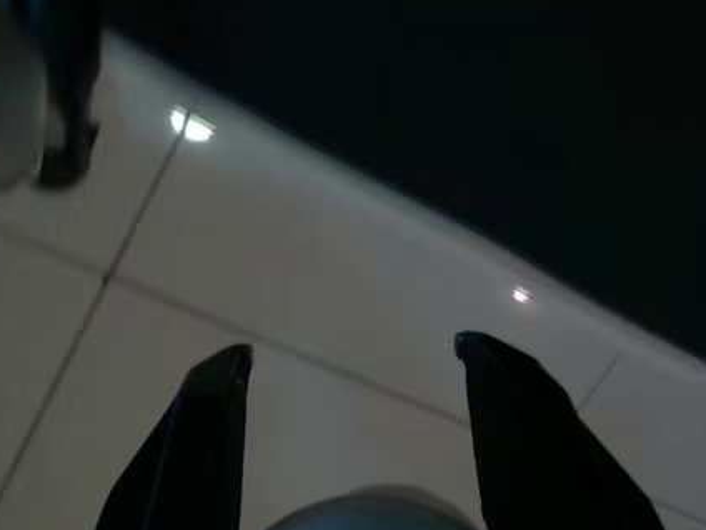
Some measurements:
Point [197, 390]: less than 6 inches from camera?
yes
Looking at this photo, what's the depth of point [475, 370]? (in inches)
4.1
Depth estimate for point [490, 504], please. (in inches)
3.8
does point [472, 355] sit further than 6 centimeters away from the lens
yes
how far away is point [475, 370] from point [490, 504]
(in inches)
0.7
